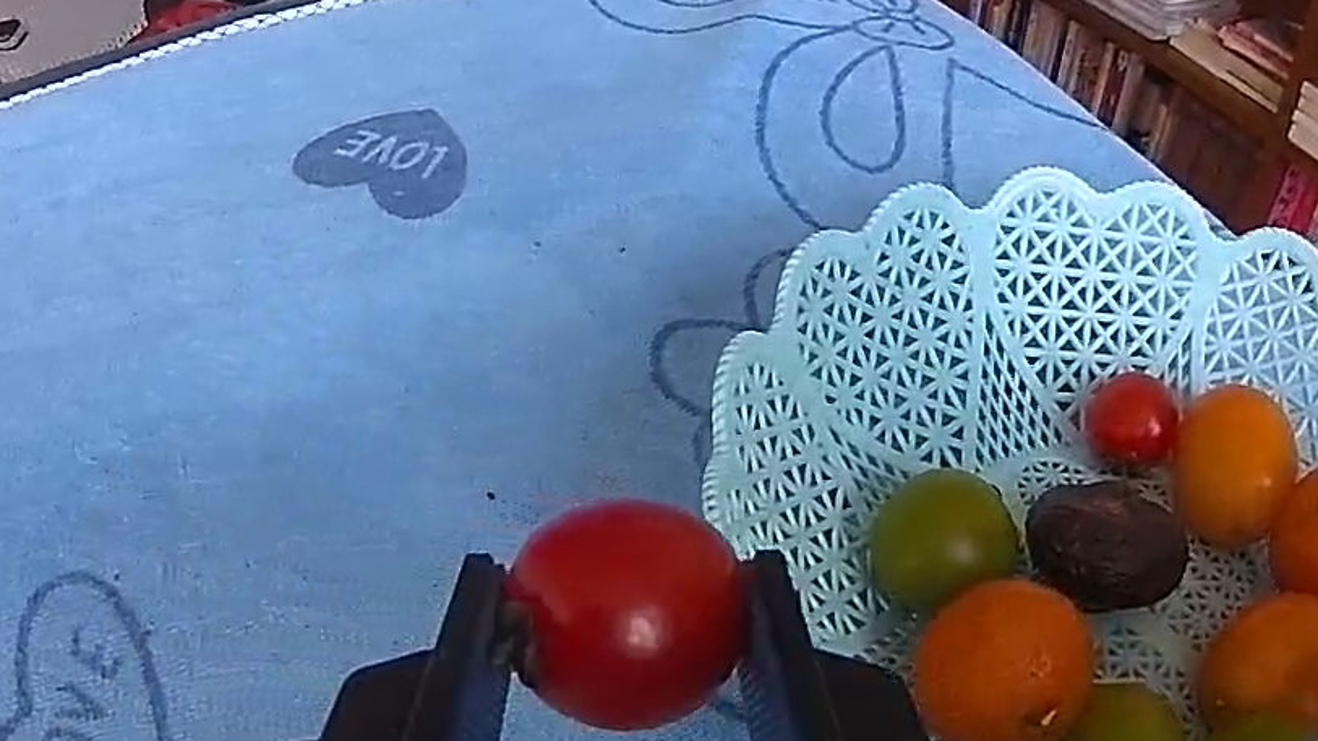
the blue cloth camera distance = 27.6 centimetres
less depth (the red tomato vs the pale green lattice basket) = The red tomato
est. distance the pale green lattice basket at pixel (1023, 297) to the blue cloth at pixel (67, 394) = 28.9 centimetres
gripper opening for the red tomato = 2.6 centimetres
